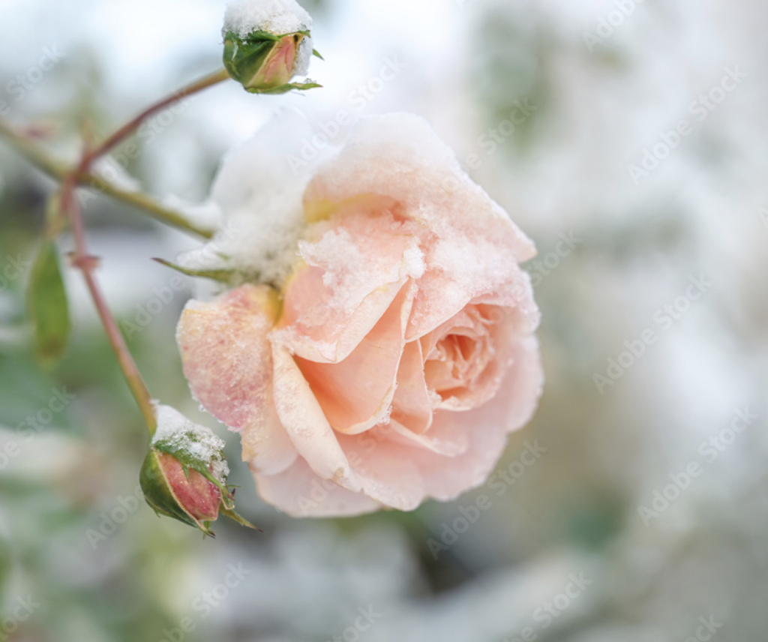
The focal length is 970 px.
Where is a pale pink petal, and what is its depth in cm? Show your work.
Pixel: (415, 180)
Opposite edges: (344, 148), (533, 247)
Size in the image = sqrt((533 - 344)**2 + (247 - 148)**2) = 213 px
True size ~ 4.3 cm
Depth = focal length * true size / size in the image = 970 * 4.3 / 213 = 19.6 cm
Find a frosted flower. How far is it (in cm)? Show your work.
Pixel: (364, 319)
Opposite edges: (358, 123), (389, 507)
Size in the image = sqrt((389 - 358)**2 + (507 - 123)**2) = 385 px
True size ~ 7.8 cm
Depth = focal length * true size / size in the image = 970 * 7.8 / 385 = 19.7 cm
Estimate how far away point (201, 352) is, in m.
0.193
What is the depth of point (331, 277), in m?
0.196
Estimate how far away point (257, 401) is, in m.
0.193
